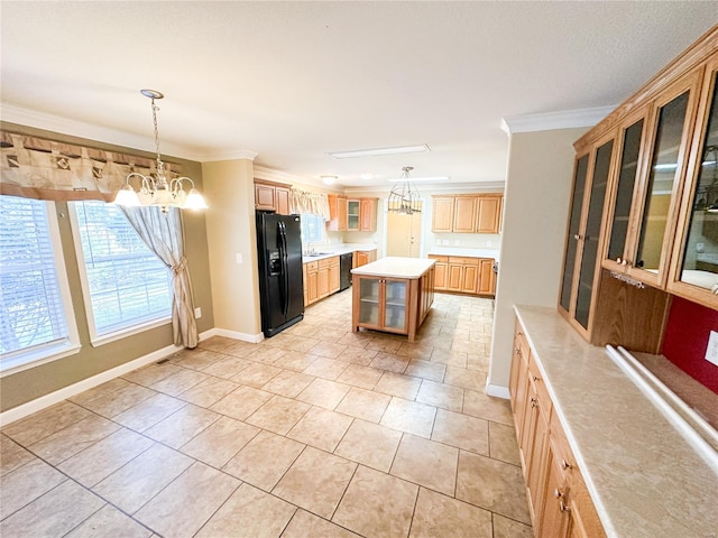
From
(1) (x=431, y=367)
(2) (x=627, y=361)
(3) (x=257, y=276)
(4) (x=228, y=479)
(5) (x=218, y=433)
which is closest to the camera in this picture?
(2) (x=627, y=361)

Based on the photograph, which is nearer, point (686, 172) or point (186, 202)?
point (686, 172)

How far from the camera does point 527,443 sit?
1.75 meters

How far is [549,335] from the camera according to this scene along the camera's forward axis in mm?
1897

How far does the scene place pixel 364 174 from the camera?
5.16 meters

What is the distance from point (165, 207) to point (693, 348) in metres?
3.10

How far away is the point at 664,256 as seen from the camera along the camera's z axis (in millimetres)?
1119

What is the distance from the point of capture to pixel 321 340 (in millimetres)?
3936

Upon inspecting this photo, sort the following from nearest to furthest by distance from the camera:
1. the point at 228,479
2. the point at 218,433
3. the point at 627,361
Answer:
the point at 627,361 < the point at 228,479 < the point at 218,433

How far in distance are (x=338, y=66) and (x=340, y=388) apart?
258 centimetres

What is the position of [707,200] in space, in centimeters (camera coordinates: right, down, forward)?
(121, -24, 100)

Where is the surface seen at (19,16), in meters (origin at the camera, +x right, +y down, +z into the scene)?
(-1.38, -1.03, 1.18)

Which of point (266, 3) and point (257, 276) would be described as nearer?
point (266, 3)

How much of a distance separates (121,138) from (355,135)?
2270 millimetres

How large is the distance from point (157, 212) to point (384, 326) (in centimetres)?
302

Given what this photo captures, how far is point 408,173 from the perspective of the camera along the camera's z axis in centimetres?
499

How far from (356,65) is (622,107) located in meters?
1.43

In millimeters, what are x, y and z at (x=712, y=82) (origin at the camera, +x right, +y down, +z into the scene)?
(1166, -615, 957)

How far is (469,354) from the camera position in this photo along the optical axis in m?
3.54

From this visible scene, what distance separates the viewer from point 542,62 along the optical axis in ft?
4.92

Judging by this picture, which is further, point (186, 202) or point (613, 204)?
point (186, 202)

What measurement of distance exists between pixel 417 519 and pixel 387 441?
0.59 meters

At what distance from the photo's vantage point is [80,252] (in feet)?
8.73
